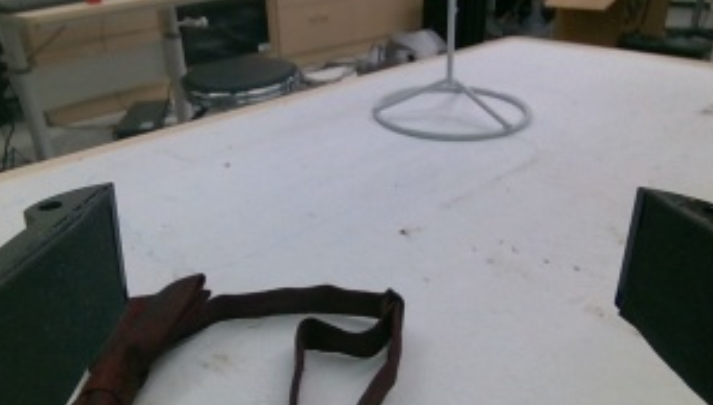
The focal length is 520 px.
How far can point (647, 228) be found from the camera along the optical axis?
0.310ft

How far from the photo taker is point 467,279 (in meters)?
0.26

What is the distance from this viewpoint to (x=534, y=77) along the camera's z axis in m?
0.56

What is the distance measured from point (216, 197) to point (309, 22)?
9.471ft

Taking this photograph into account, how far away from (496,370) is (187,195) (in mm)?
225

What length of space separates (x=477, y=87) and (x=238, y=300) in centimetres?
39.0

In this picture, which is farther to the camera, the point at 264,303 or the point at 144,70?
the point at 144,70

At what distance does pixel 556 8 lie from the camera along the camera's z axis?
2.13 meters

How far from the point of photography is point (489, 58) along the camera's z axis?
2.100 feet

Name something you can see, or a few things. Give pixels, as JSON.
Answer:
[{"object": "tie", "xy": [147, 334]}]

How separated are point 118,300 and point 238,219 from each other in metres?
0.23

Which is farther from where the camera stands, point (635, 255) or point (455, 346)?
point (455, 346)

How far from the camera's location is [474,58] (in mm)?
642

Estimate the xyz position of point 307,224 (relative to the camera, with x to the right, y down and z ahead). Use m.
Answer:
(-0.030, 0.012, 0.307)

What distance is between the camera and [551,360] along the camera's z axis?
0.21m

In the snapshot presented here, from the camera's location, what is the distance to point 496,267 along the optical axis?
0.880 feet

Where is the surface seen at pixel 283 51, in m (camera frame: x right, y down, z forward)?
(-0.432, -0.883, 2.981)

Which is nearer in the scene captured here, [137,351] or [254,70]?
[137,351]
